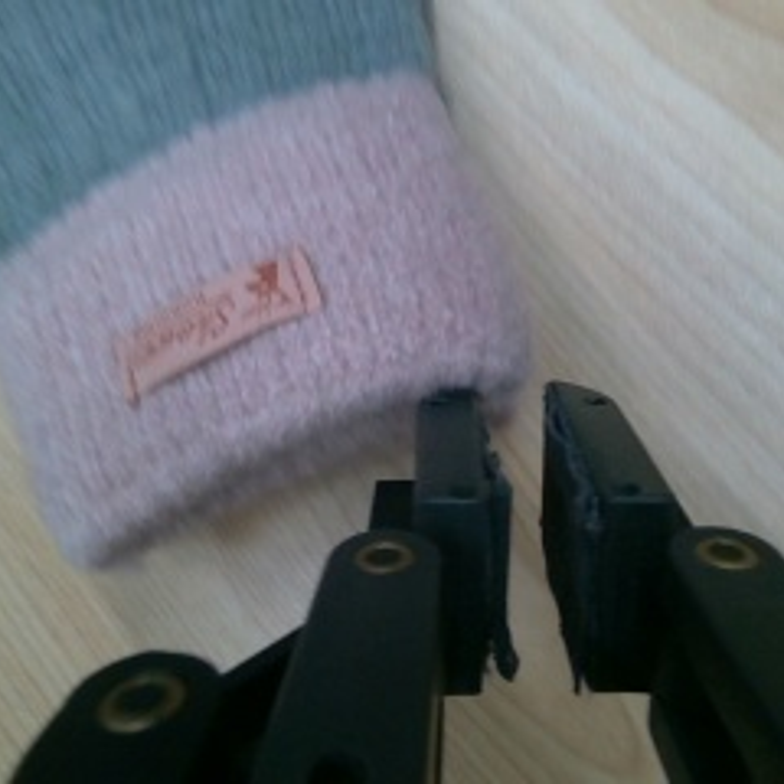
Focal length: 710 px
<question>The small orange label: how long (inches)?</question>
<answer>~1.2 inches</answer>
